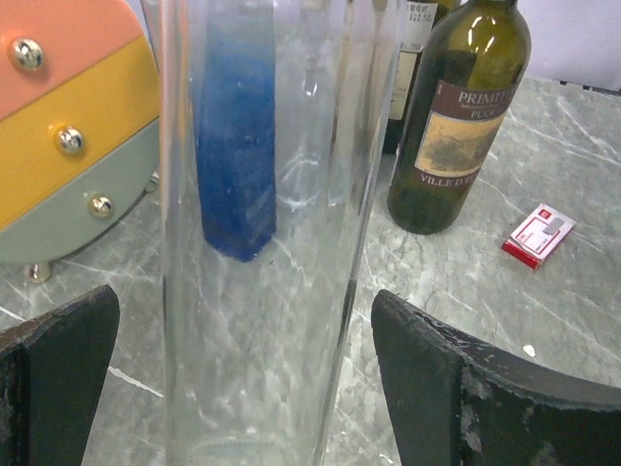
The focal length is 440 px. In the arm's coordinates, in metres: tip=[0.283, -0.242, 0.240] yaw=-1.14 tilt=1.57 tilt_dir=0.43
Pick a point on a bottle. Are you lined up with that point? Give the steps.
Bottle: pixel (479, 45)
Going straight down, the gripper lands at: (274, 463)
Gap right in the image ≈ 0.153 m
Gap up in the image ≈ 0.219 m
Image right, in the arm's axes = (cos(yaw), sin(yaw)) = (cos(-1.14), sin(-1.14)) = (0.418, -0.909)
Image up, in the arm's axes = (-sin(yaw), cos(yaw)) = (0.909, 0.418)
Move = gap right × image right + gap up × image up = 0.153 × (0.418, -0.909) + 0.219 × (0.909, 0.418) = (0.263, -0.048) m
New position = tip + move = (0.283, -0.242) + (0.263, -0.048) = (0.546, -0.290) m
Distance to move = √(0.263² + (-0.048)²) = 0.267 m
Lined up (within 0.02 m)? 0.267 ≥ 0.02, so no
